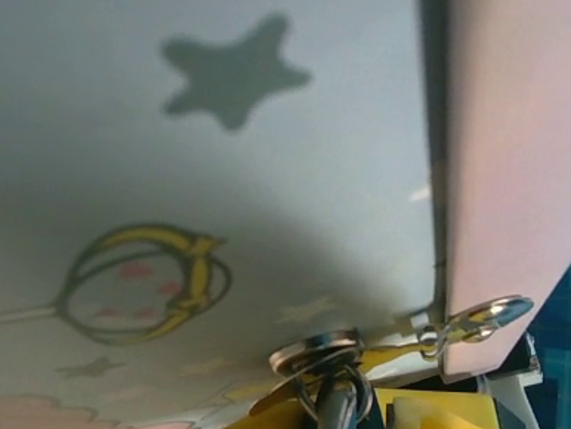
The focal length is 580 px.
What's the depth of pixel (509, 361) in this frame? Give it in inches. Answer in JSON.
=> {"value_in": 8}
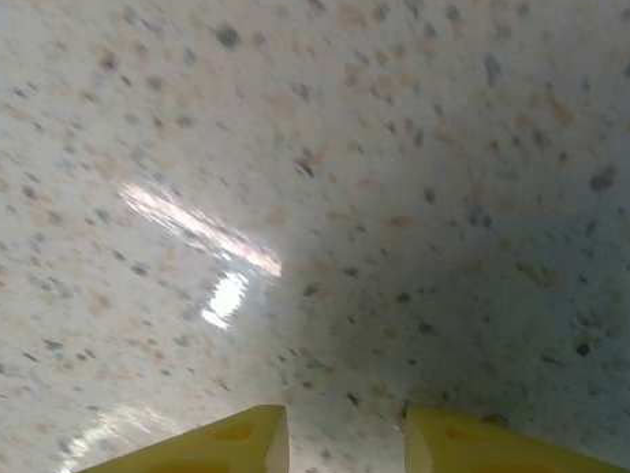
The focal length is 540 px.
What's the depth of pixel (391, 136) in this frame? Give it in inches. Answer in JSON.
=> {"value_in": 3}
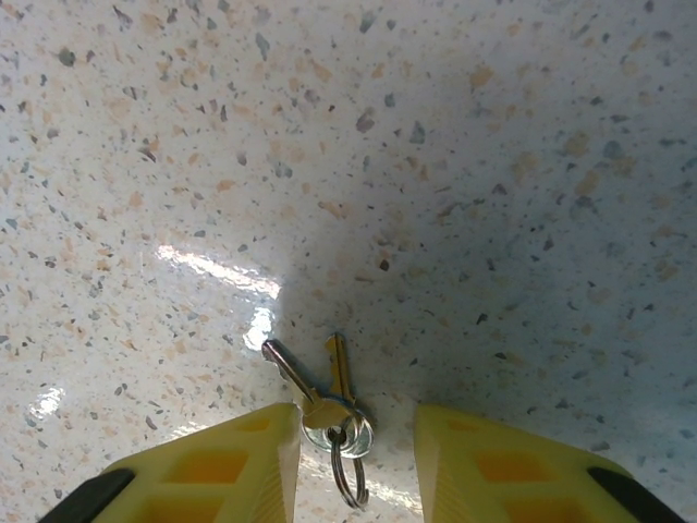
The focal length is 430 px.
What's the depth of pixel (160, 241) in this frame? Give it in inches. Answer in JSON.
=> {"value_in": 4}
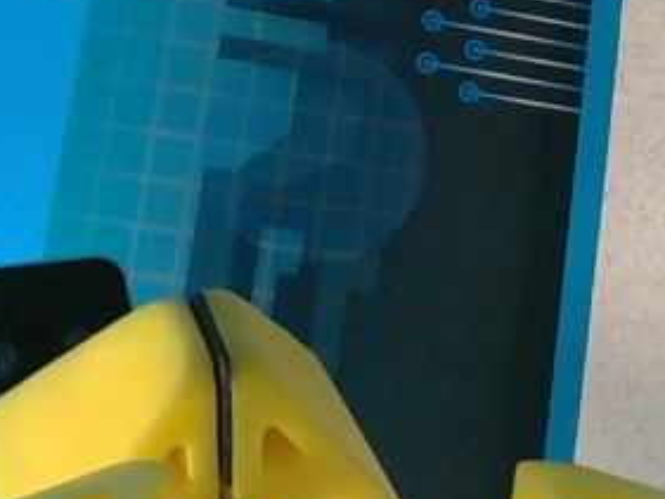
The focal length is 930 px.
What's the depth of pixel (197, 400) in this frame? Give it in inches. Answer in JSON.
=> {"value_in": 4}
